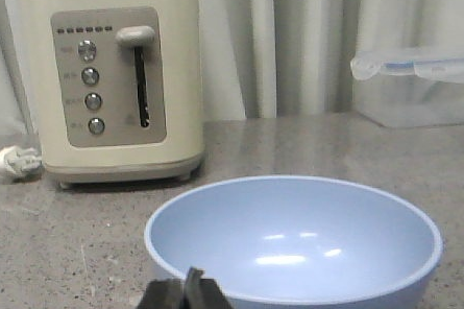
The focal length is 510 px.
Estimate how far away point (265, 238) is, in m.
0.303
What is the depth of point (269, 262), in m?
0.296
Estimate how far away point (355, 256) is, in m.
0.282
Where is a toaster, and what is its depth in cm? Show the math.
Pixel: (112, 34)
Endpoints: (31, 79), (199, 71)
Span in pixels = sqrt((199 - 31)**2 + (79 - 71)**2) = 168 px
Actual span ~ 13.9 cm
Distance from the camera = focal length * actual span / span in pixels = 510 * 13.9 / 168 = 42.2 cm
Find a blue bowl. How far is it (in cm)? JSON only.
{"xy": [322, 262], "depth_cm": 29.1}
